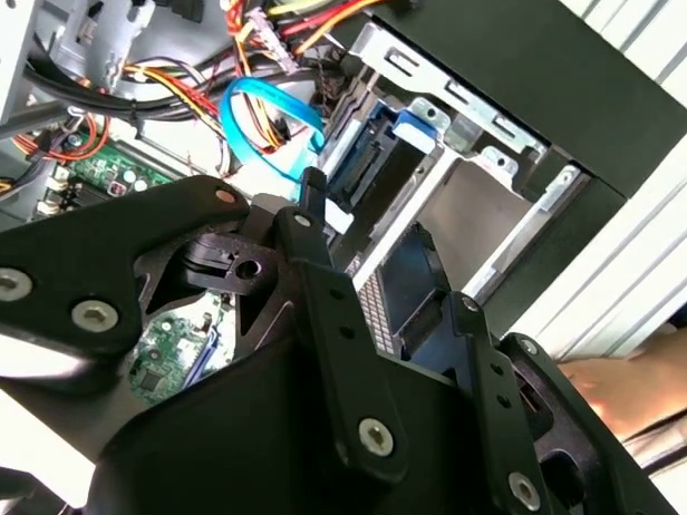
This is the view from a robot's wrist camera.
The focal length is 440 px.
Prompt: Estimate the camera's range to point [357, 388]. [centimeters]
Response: Depth: 7.1 cm.

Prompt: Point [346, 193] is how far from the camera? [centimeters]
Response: Approximately 18.6 cm.

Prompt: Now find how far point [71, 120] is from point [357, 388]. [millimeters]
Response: About 293 mm apart.

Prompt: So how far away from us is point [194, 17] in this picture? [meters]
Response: Maybe 0.281 m.

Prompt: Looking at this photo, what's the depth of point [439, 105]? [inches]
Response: That's 6.6 in.

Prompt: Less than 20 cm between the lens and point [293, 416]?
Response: yes

